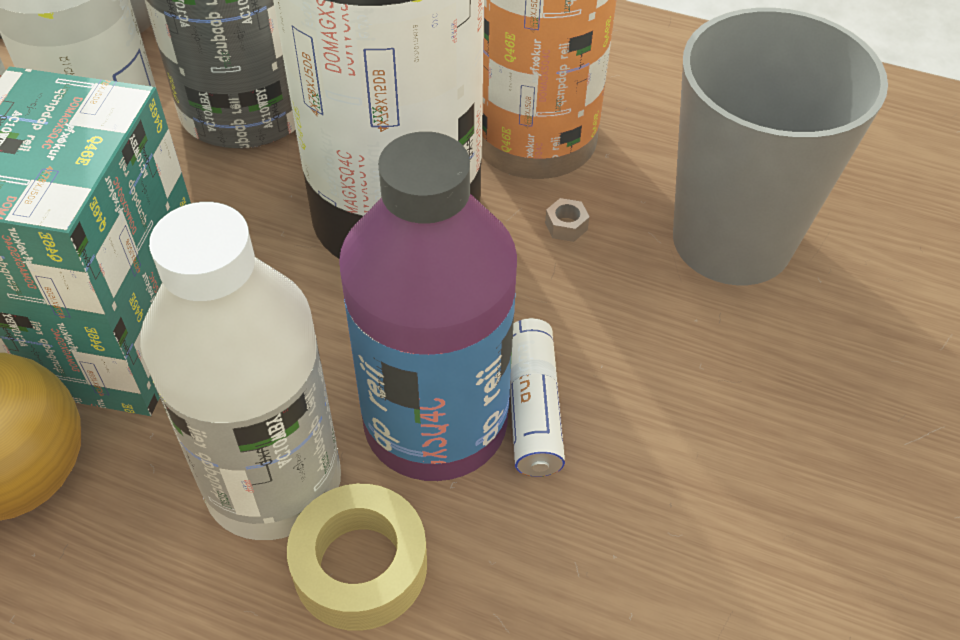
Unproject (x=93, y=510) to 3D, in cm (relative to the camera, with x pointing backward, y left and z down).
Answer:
(-42.7, 16.1, 7.9)

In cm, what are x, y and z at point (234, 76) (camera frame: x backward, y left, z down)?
(-51.6, 12.3, -12.2)

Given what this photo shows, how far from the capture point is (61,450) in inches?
15.86

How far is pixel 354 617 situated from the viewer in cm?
38.6

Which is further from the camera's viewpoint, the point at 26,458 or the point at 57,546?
the point at 57,546

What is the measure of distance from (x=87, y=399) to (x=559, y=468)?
21.0cm

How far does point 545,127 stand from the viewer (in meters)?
0.521

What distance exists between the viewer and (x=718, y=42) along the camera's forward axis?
0.466 m

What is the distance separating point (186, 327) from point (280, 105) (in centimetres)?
24.5

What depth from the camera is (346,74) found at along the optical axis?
41.2cm

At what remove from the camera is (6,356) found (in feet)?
1.340

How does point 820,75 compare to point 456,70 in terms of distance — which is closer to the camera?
point 456,70

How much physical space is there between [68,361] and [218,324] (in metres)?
0.139

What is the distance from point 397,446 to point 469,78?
0.522 ft

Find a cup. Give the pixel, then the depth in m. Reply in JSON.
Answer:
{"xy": [754, 168], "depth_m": 0.432}

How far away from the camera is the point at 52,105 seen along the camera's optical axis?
40.0 centimetres

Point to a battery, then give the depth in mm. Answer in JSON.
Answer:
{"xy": [535, 400], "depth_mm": 438}

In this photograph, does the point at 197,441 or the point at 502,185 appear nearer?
the point at 197,441

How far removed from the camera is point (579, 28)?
47.7 centimetres
